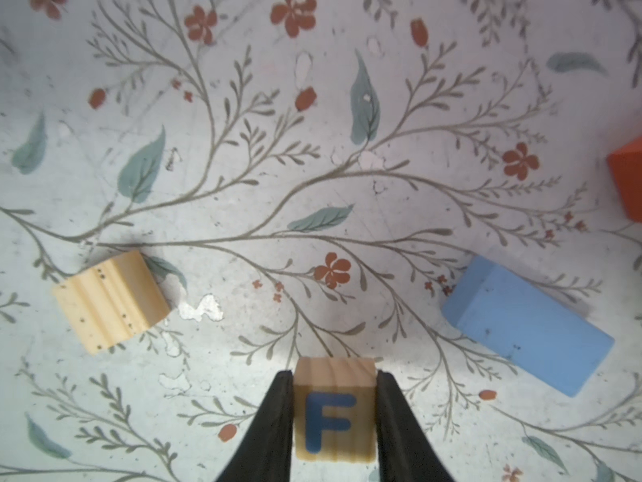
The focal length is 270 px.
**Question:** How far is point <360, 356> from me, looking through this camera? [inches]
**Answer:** about 4.9 inches

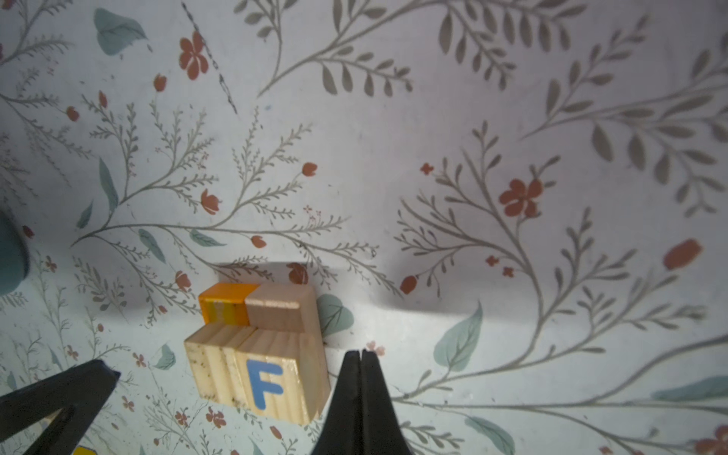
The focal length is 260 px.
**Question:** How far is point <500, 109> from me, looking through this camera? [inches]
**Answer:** about 3.3 inches

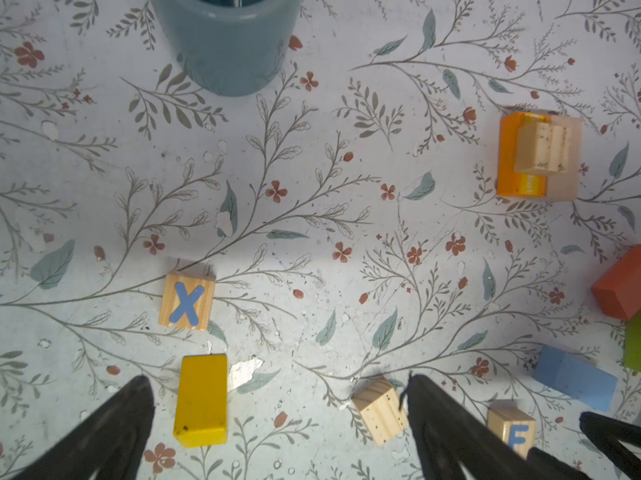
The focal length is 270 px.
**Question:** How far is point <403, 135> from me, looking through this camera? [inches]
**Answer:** about 8.4 inches

